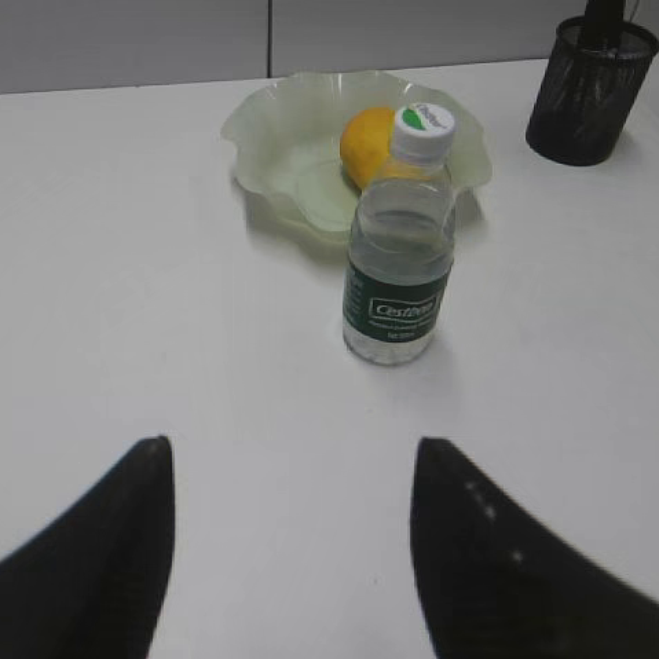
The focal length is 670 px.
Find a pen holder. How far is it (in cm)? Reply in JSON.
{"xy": [589, 88], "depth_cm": 55.9}
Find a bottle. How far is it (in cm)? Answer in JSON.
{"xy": [401, 255], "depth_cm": 37.7}
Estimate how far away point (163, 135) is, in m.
0.626
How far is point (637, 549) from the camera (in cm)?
36.4
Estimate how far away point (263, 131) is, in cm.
57.3
